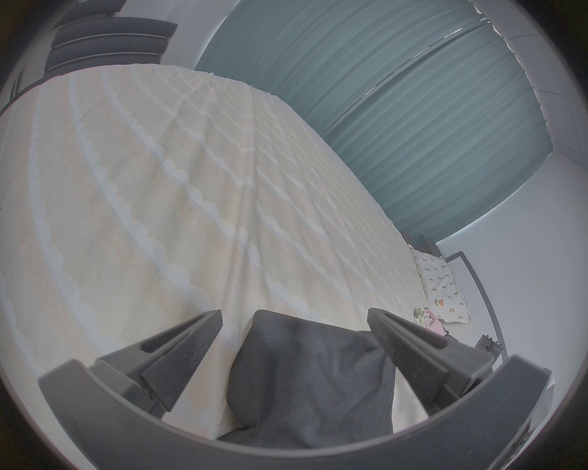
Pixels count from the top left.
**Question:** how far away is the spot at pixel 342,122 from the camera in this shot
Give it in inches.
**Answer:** 44.6 inches.

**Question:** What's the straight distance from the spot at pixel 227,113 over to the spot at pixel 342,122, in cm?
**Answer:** 120.6 centimetres.

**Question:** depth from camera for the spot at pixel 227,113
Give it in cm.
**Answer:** 29.8 centimetres.

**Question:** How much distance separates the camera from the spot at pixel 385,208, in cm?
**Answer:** 145.4 centimetres.

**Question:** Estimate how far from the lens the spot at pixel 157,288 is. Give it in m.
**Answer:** 0.095 metres.

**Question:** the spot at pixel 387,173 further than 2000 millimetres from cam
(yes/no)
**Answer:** No.

